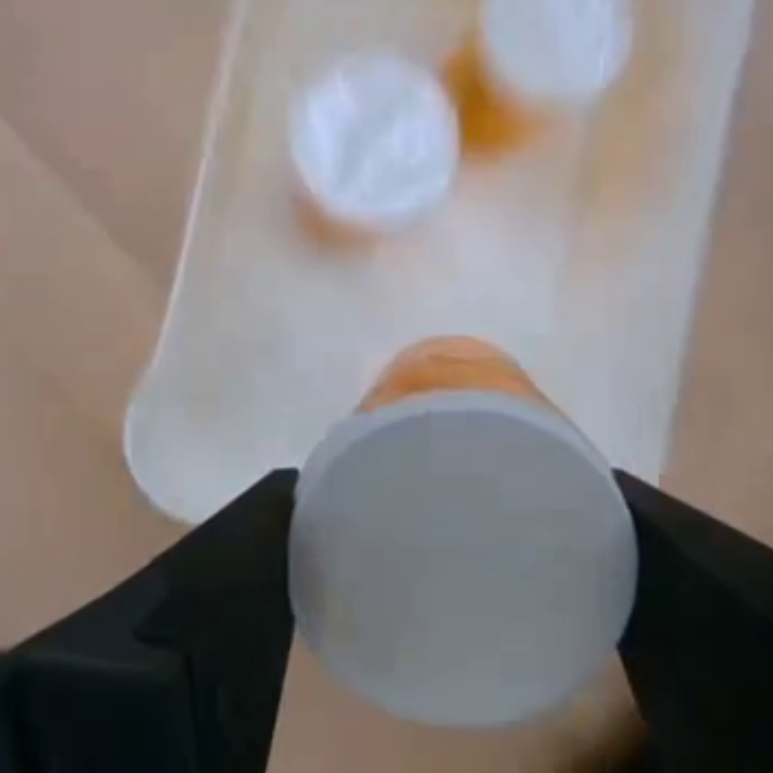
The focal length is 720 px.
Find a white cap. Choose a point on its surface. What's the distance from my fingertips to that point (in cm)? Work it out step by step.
Where the fingertips would meet: at (464, 501), depth ~ 10.9 cm
White cap: at (466, 552), depth ~ 8.8 cm
Forward = object depth - fingertip depth = 8.8 - 10.9 = -2.1 cm
Right of the fingertips ~ -0.2 cm
Down from the fingertips ~ 0.3 cm
Straight-line distance = sqrt(forward**2 + right**2 + down**2) = sqrt((-2.1)**2 + (-0.2)**2 + 0.3**2) = 2.1 cm
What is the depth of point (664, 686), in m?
0.086
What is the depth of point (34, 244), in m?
0.235
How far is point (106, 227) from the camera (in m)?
0.239
